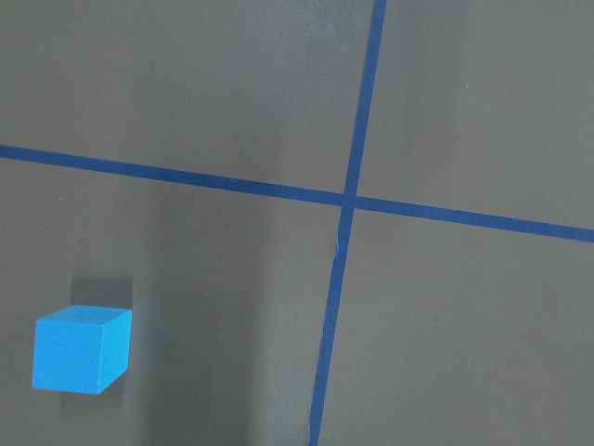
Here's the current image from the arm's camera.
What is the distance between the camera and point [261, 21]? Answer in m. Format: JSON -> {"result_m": 0.343}
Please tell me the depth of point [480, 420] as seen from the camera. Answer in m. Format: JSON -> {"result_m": 0.350}
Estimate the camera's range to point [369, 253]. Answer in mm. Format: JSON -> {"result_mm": 347}
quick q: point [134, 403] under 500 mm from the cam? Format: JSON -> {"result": true}
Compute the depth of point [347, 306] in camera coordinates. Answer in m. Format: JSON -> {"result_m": 0.348}
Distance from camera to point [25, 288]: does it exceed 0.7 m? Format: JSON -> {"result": false}
